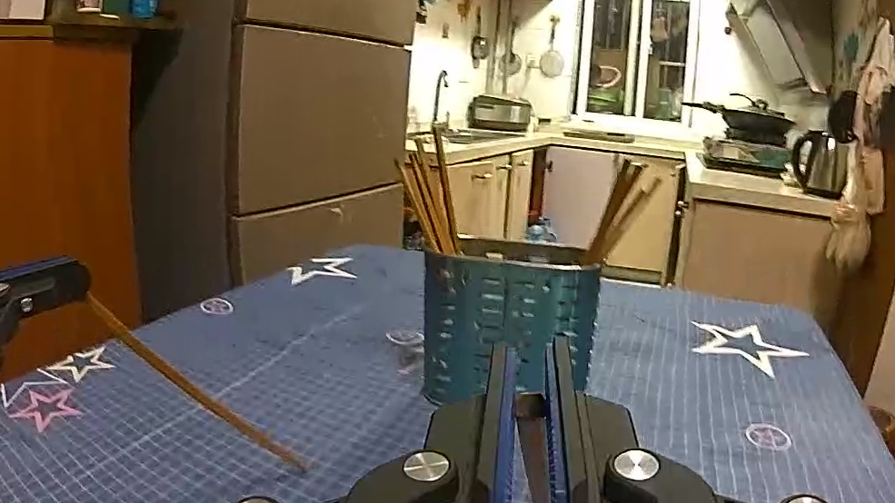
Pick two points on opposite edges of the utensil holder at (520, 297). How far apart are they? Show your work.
True span ≈ 14.4 cm
Opposite edges: (424, 320), (595, 320)
Apparent span = 595 - 424 = 171 px
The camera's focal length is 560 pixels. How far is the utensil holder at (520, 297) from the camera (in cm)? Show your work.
Depth = focal length · true span / apparent span = 560 · 14.4 / 171 = 47.2 cm
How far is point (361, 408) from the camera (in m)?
0.450
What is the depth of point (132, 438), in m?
0.336
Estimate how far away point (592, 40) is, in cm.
359.0
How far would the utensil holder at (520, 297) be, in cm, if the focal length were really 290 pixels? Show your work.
Depth = focal length · true span / apparent span = 290 · 14.4 / 171 = 24.4 cm
